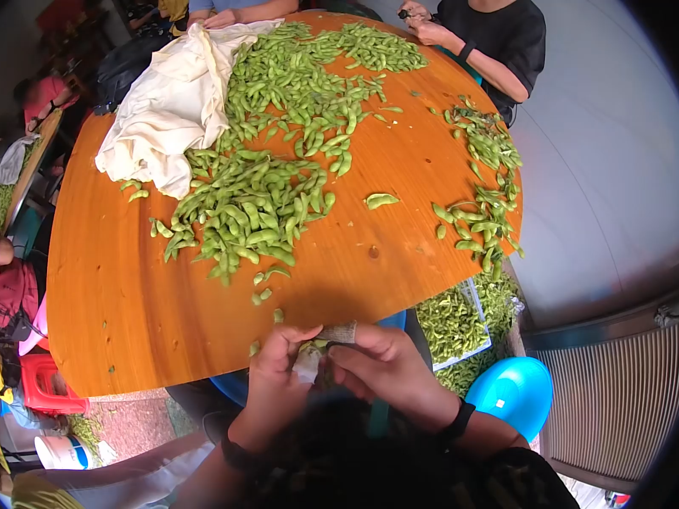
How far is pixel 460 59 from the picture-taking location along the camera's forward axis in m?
0.545

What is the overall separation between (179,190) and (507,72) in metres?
0.822

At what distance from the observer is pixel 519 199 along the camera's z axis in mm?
377

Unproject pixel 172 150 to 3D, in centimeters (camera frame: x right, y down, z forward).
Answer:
(-28.2, -18.0, 35.3)

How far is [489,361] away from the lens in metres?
1.012

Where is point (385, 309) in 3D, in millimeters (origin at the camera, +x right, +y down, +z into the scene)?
(57, 68, 316)

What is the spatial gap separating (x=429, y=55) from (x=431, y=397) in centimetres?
77.4

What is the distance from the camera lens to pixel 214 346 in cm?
29.6

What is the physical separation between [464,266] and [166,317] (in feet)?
1.399

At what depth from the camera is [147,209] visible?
366 mm

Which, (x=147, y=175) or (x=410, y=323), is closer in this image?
(x=147, y=175)

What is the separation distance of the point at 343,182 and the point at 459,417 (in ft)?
1.136

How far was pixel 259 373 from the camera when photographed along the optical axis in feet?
0.734

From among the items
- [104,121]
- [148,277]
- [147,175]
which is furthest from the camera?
[104,121]

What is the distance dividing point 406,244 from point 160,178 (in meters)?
0.412

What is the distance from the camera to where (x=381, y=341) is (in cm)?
24.1

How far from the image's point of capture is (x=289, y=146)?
398 mm

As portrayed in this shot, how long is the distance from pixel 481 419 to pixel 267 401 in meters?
0.253

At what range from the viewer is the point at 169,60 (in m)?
0.306

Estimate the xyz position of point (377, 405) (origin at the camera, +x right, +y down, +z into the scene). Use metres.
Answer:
(0.047, 0.170, 0.259)

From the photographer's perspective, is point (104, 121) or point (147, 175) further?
point (104, 121)

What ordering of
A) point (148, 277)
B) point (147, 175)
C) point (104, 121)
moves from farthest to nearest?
point (104, 121), point (147, 175), point (148, 277)

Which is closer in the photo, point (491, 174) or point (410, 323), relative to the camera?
point (491, 174)
